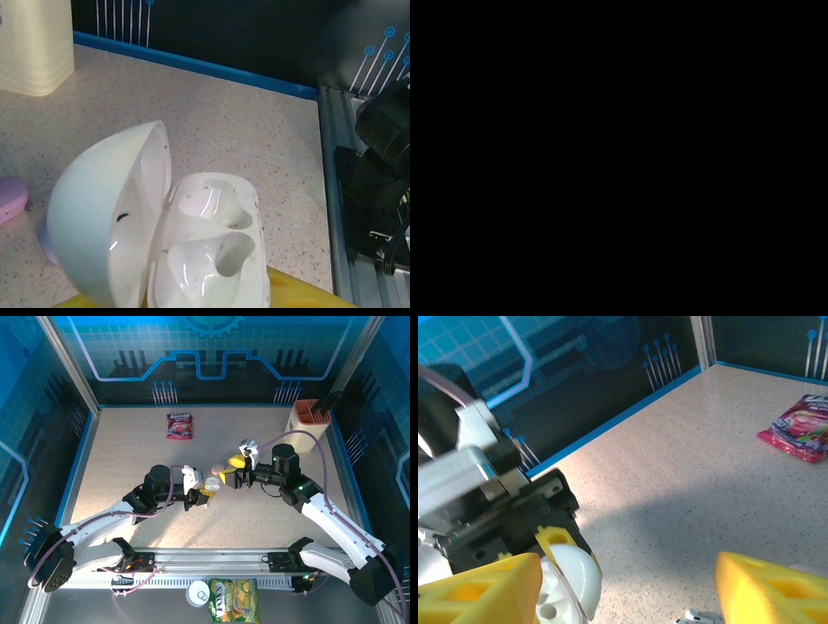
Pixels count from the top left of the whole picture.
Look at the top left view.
The distance from the camera to the beige holder @ (14, 35) is 43.8 centimeters.
Going straight from the white charging case @ (205, 275) to the lid @ (100, 216) covers 2.1 centimeters.
In camera coordinates, the white charging case @ (205, 275) has a depth of 5.6 centimeters.
The straight-line distance between the spot at pixel (167, 119) and the beige holder @ (14, 35) is 23.0 centimeters.
From the camera, the spot at pixel (167, 119) is more distant than the spot at pixel (202, 217) by 43.6 centimeters.
The distance from the camera to the lid @ (100, 216) is 4.8 centimeters.
The spot at pixel (339, 74) lies at roughly 65.8 centimeters from the camera.
